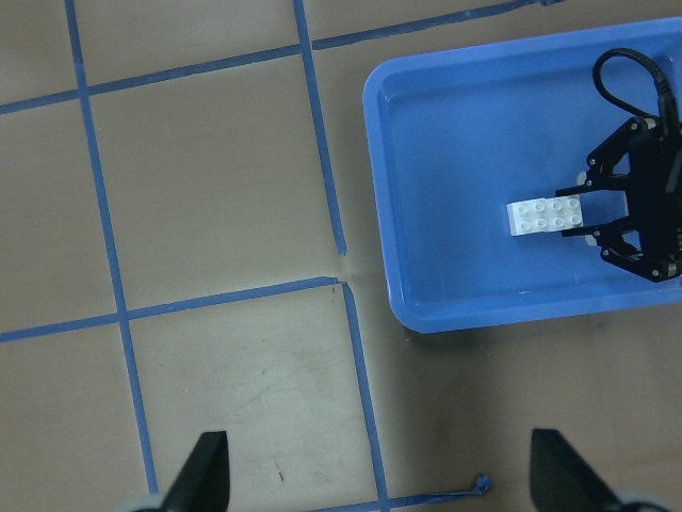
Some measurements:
Seen from the camera, the spot at pixel (45, 101) lies at a depth of 0.528 m.
Relative to the camera, the spot at pixel (149, 370) sits at a depth of 0.525 m.
In the real scene, the spot at pixel (464, 405) and the spot at pixel (525, 458) are separated by 0.082 m, point to point.
The z-distance from the camera to the spot at pixel (525, 458) is 0.503 m.
The spot at pixel (445, 109) is at a depth of 0.503 m.
